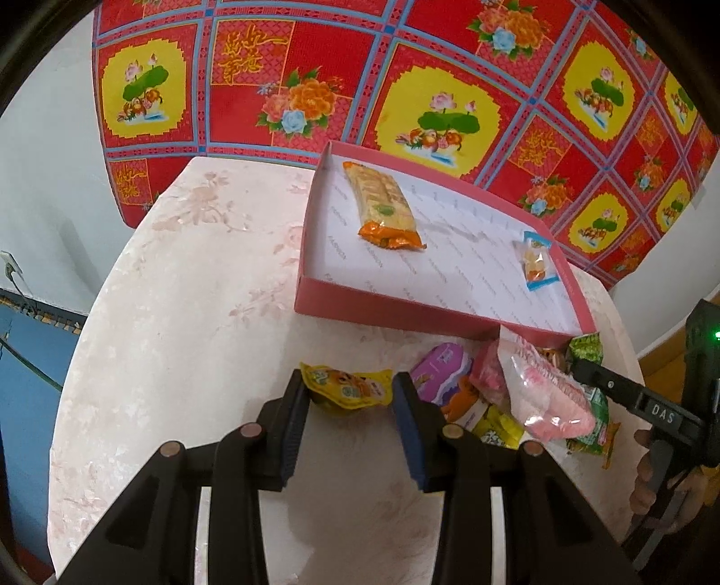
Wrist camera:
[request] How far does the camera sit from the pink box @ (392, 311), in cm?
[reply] About 14.8 cm.
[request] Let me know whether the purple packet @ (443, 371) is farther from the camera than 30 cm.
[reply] Nope.
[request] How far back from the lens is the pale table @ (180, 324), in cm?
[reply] About 12.9 cm.
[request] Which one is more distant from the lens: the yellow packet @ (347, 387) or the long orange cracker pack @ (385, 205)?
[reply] The long orange cracker pack.
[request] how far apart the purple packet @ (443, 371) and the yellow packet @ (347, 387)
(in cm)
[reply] About 5.9 cm.
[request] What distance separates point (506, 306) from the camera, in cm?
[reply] About 21.0 cm.
